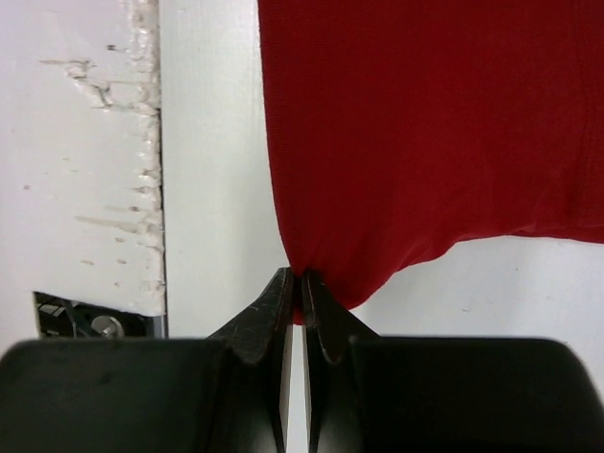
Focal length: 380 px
camera range to pixel <543, 177>: 21.6 cm.
pixel <138, 250> camera range: 28.9 cm.
camera depth of pixel <80, 275>: 30.6 cm.
real distance pixel <189, 206> to pixel <230, 285>: 6.6 cm.
camera-to-pixel <238, 217> distance: 26.8 cm.
